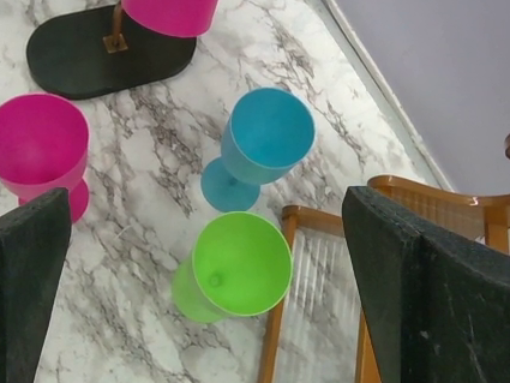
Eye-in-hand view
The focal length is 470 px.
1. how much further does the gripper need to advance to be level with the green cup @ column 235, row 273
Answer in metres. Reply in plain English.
Projected onto the approach axis, the distance from the fingertips to the green cup @ column 235, row 273 comes to 0.112 m.
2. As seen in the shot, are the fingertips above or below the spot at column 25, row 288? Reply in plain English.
In the shot, the fingertips are above the spot at column 25, row 288.
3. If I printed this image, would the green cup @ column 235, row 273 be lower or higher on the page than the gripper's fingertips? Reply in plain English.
The green cup @ column 235, row 273 is lower in the image.
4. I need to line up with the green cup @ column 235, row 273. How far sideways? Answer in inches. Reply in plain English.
I need to move sideways to line up with the green cup @ column 235, row 273, and the move is 0.6 in right.
